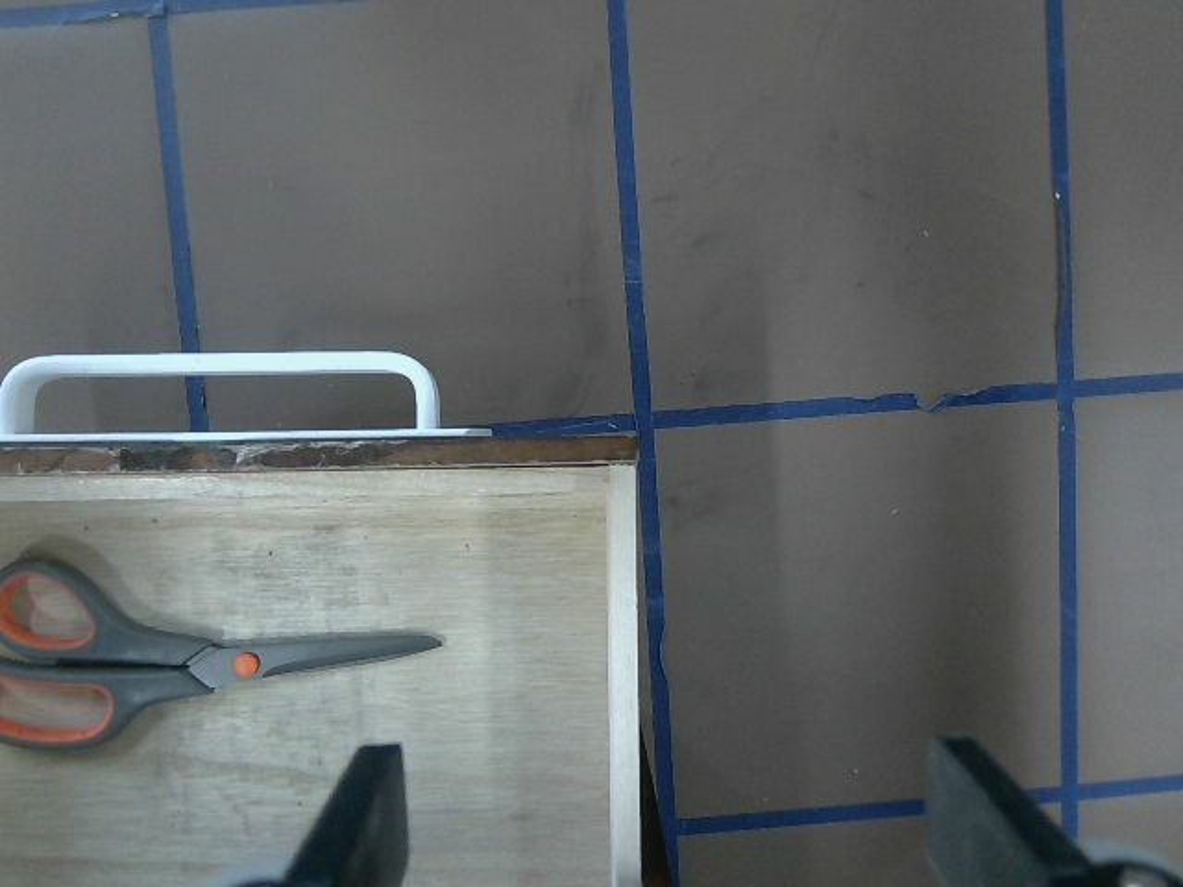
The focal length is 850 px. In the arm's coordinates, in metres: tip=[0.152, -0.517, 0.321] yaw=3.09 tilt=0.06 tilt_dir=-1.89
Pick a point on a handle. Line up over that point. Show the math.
Handle: at (50, 706)
Going straight down, the gripper lands at: (621, 577)
Gap right in the image: about -0.238 m
Gap up in the image: about -0.054 m
Image right, in the arm's axes = (cos(yaw), sin(yaw)) = (cos(3.09), sin(3.09)) = (-0.999, 0.052)
Image up, in the arm's axes = (-sin(yaw), cos(yaw)) = (-0.052, -0.999)
Move = gap right * image right + gap up * image up = -0.238 * (-0.999, 0.052) + (-0.054) * (-0.052, -0.999) = (0.241, 0.042) m
Goal = tip + move = (0.152, -0.517) + (0.241, 0.042) = (0.393, -0.475) m
Distance to move = sqrt(0.241^2 + 0.042^2) = 0.245 m
Lined up before moving (within 0.02 m)? 0.245 >= 0.02, so no
